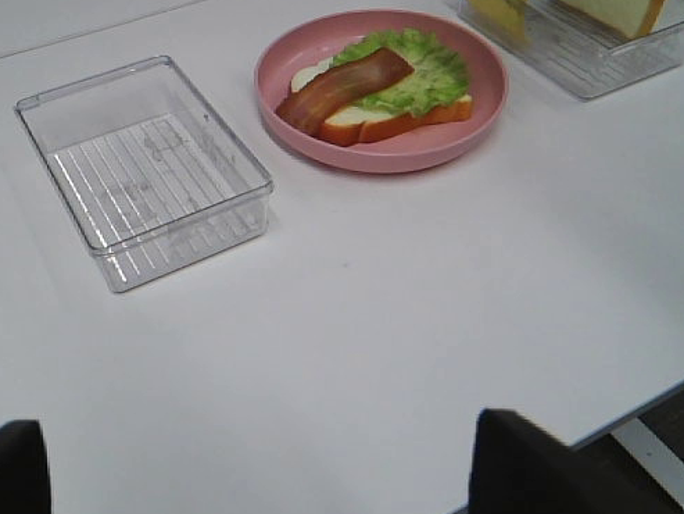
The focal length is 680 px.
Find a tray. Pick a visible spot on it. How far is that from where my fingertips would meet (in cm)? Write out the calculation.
Where the fingertips would meet: pixel (255, 462), depth ≈ 12.1 cm
Tray: pixel (161, 186), depth ≈ 53.9 cm
Ahead = object depth - fingertip depth = 53.9 - 12.1 = 41.8 cm
Right of the fingertips ≈ -7.4 cm
Down from the fingertips ≈ -10.7 cm
Straight-line distance = sqrt(ahead^2 + right^2 + down^2) = sqrt(41.8^2 + (-7.4)^2 + (-10.7)^2) = 43.8 cm
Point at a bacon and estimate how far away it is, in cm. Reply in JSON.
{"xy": [355, 79], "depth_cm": 56.6}
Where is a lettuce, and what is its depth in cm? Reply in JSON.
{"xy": [439, 82], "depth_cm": 56.8}
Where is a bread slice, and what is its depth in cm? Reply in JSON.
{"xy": [626, 6], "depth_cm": 62.8}
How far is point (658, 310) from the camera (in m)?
0.444
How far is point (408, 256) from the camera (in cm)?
48.2
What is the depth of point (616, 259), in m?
0.473
